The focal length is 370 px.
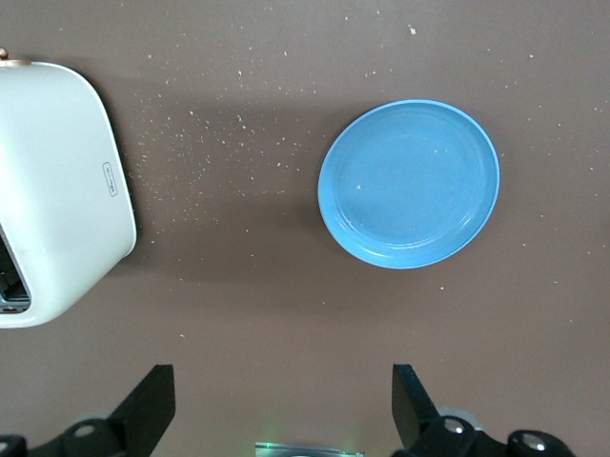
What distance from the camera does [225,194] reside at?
447 mm

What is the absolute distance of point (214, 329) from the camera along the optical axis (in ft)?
1.781

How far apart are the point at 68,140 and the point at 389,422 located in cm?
60.4

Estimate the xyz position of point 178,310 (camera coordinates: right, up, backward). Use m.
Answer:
(-0.187, -0.113, -0.531)

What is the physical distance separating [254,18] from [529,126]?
12.17 inches

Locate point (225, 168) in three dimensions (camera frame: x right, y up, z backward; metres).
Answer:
(-0.097, 0.076, -0.433)

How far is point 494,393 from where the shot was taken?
574mm

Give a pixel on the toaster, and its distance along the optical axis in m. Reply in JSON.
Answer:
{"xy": [57, 190], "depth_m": 0.321}

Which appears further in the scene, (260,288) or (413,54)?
(260,288)

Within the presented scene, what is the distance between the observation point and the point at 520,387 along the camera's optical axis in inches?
22.27

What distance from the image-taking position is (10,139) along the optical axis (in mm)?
280

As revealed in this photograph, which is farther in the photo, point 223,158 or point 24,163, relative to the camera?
point 223,158

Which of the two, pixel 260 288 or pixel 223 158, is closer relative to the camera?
pixel 223 158

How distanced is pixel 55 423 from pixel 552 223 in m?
0.855

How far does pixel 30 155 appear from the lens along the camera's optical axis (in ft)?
0.965

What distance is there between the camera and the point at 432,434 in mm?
101

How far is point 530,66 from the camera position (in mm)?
370

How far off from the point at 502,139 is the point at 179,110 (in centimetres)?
35.7
